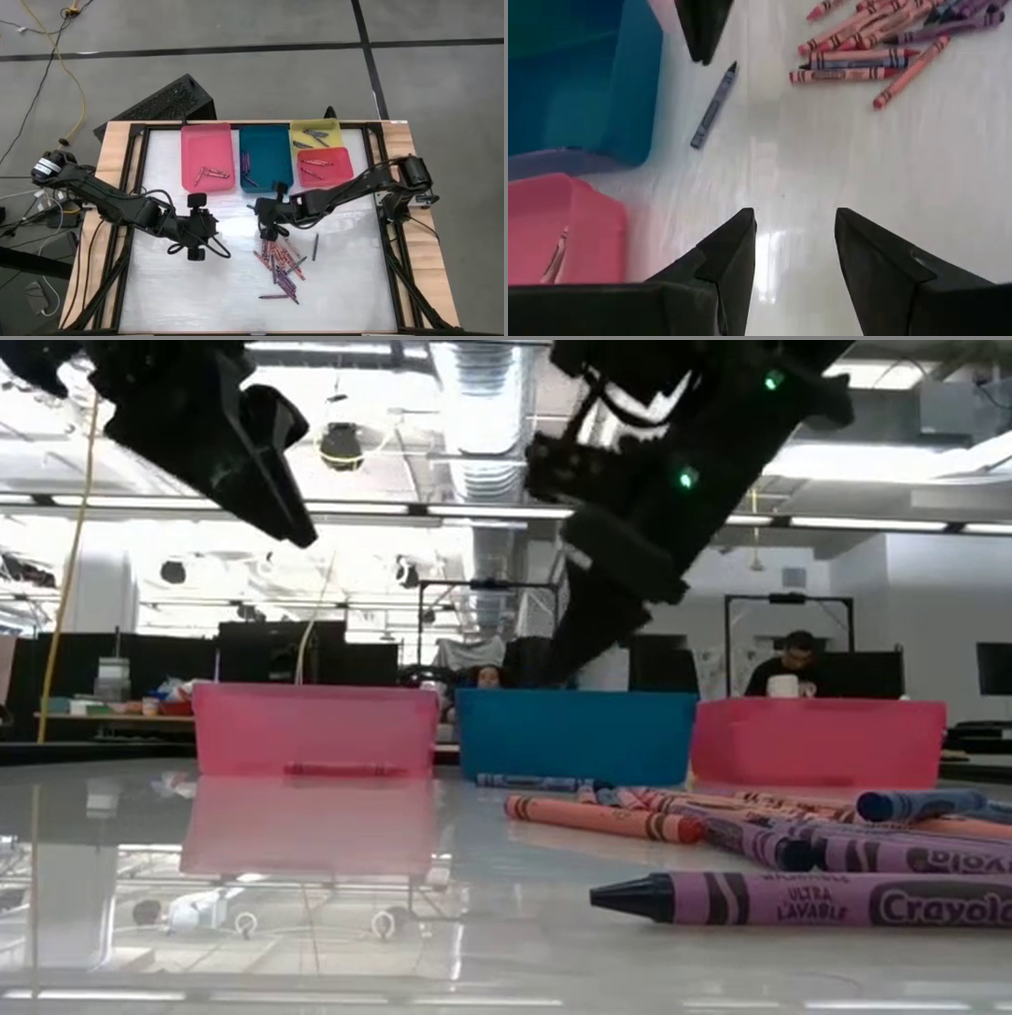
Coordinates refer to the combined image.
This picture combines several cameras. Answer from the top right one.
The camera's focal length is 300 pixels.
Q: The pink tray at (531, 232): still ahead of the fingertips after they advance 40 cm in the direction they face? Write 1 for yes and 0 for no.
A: 0
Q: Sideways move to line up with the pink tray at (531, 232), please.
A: Left by 24.1 cm.
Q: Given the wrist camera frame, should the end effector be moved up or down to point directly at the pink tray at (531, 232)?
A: Down.
